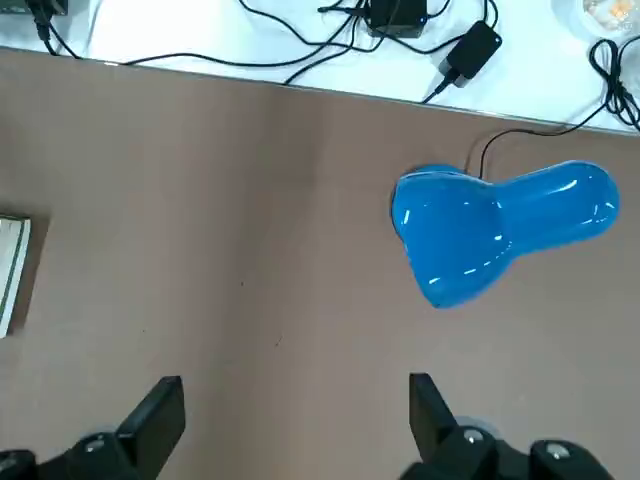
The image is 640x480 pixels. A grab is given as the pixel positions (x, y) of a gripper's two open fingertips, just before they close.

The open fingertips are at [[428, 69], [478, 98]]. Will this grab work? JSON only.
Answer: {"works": false, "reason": "slips"}

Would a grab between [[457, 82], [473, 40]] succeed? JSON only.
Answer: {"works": false, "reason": "too_narrow"}

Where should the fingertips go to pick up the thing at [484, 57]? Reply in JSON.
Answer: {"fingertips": [[447, 46], [483, 76]]}

